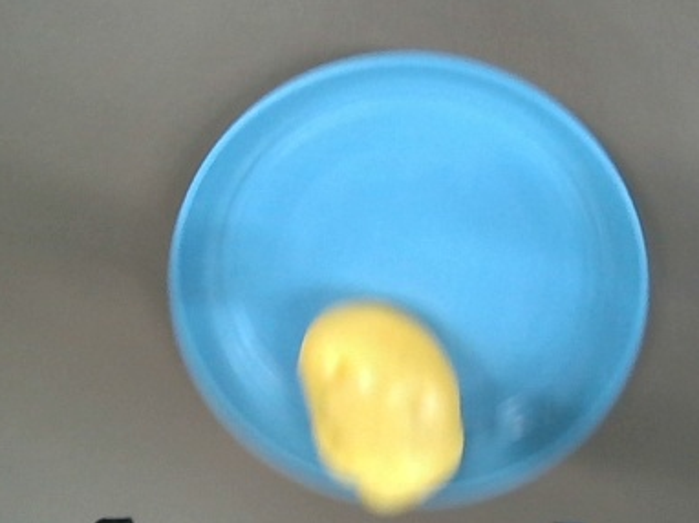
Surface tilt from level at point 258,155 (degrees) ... 28
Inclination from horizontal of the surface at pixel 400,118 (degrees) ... 15
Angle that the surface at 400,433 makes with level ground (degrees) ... 6
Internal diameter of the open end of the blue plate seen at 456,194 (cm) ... 18.9
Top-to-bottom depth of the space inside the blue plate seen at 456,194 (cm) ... 1.6
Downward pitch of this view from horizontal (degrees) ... 71
